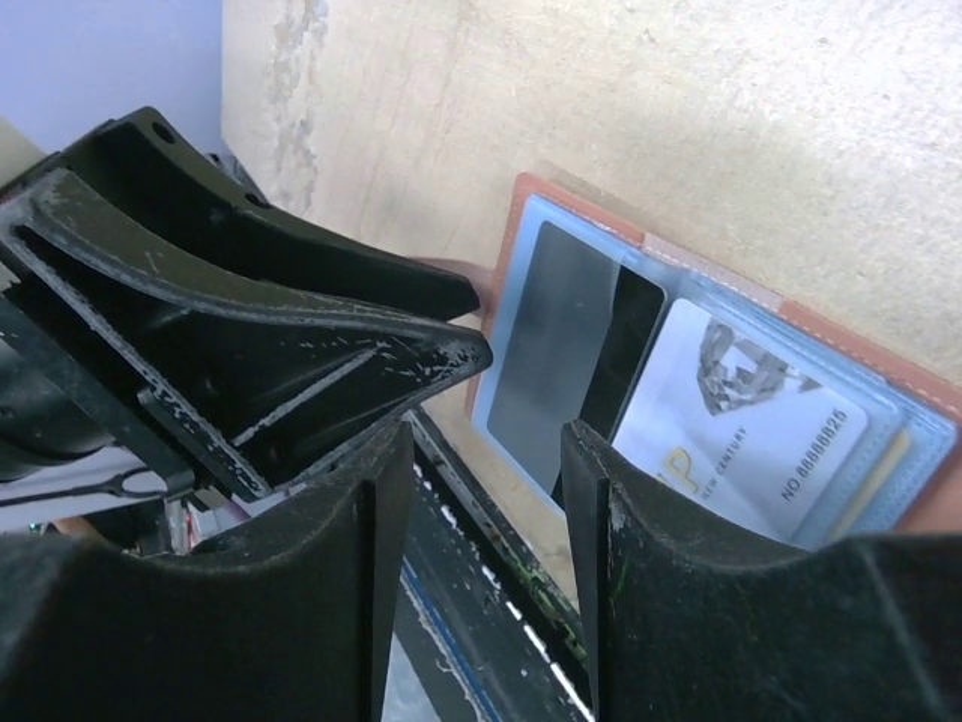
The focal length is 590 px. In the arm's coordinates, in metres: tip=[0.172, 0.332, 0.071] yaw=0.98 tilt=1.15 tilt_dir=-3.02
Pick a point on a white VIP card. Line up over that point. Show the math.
White VIP card: at (726, 421)
Spot straight below the gripper: (612, 410)
Gap right in the image ≈ 0.037 m
Gap up in the image ≈ 0.003 m
Image right, in the arm's axes = (cos(yaw), sin(yaw)) = (cos(0.98), sin(0.98)) = (0.557, 0.830)
Image up, in the arm's axes = (-sin(yaw), cos(yaw)) = (-0.830, 0.557)
Move = gap right × image right + gap up × image up = 0.037 × (0.557, 0.830) + 0.003 × (-0.830, 0.557) = (0.018, 0.032) m
New position = tip + move = (0.172, 0.332) + (0.018, 0.032) = (0.190, 0.364) m
Length of the move = √(0.018² + 0.032²) = 0.037 m
Lined up before moving (within 0.02 m)? 0.037 ≥ 0.02, so no
